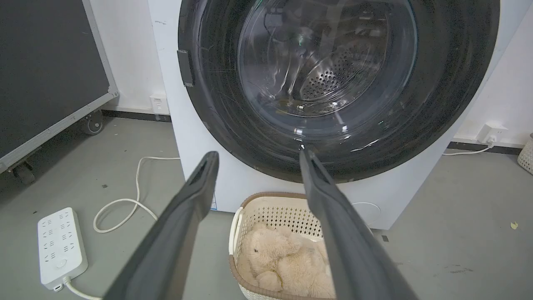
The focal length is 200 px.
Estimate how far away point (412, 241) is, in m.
0.61
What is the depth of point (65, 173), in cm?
78.9
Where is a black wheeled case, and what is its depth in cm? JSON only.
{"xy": [50, 75], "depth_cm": 71.6}
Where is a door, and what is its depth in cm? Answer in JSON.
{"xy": [232, 116], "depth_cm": 40.6}
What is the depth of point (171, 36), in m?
0.35
